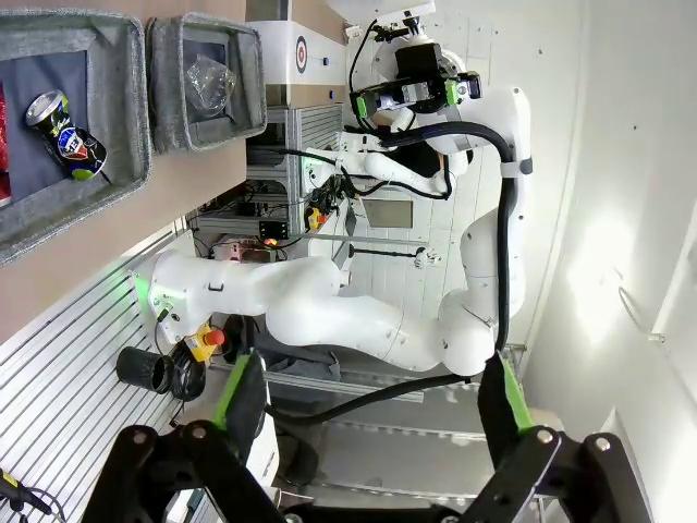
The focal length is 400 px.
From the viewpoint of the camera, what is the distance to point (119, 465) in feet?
0.26

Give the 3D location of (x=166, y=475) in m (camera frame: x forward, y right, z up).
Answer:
(0.087, -0.050, -0.055)

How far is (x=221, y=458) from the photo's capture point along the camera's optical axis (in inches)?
3.43

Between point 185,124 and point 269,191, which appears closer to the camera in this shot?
point 185,124

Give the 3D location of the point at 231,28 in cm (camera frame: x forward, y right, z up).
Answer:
(62.5, -22.8, 44.6)

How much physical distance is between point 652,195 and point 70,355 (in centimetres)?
250.7

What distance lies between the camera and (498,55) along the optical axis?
2686mm

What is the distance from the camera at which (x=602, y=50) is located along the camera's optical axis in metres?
2.21

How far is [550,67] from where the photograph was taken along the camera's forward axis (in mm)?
2604

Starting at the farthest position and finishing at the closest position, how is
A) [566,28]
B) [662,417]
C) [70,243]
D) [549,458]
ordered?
1. [566,28]
2. [662,417]
3. [70,243]
4. [549,458]

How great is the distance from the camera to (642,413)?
5.161 ft

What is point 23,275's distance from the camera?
335 mm

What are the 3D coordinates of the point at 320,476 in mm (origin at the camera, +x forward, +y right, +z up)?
(2752, -248, -1616)

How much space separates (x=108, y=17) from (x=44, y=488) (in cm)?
72.3

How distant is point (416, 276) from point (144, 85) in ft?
10.96

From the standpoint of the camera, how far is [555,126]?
9.158 feet

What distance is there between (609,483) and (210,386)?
3.937 ft

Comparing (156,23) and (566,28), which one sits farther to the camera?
(566,28)

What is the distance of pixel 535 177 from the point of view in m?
3.01

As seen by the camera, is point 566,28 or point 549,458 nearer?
point 549,458

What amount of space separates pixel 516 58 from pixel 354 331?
9.619 ft

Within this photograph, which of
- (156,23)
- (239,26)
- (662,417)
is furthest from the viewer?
(662,417)

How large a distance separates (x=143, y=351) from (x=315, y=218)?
1376mm
